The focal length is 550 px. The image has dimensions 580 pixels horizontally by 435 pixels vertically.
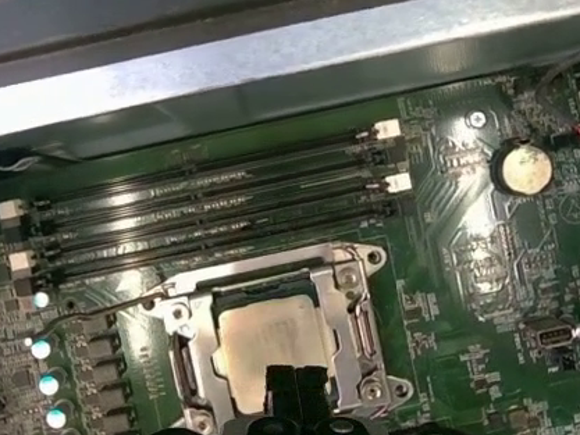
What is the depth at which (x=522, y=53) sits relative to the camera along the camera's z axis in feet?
0.63

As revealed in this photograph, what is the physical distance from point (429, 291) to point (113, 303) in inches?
5.08

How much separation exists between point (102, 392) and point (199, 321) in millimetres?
49

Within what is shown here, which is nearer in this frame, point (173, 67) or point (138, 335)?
point (173, 67)

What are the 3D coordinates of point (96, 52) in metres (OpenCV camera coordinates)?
(-0.027, -0.023, 0.074)

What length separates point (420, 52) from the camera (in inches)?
3.19

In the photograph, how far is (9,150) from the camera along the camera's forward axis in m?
0.19

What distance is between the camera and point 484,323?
0.23 meters

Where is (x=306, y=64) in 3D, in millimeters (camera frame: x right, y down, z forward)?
(2, -21, 76)

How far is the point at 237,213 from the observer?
0.733 feet

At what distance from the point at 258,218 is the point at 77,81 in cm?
15.2

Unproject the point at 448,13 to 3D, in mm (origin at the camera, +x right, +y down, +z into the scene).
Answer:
(22, -28, 76)

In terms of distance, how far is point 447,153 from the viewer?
227mm

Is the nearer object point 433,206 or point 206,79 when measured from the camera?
point 206,79

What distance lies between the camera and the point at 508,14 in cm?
7.6

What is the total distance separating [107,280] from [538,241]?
0.581 feet

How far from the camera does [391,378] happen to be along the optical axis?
23.2 centimetres

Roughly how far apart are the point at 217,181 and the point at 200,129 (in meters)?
0.02

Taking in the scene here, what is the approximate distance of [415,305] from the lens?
9.10 inches

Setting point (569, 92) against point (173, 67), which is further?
point (569, 92)

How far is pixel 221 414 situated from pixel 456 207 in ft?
0.41
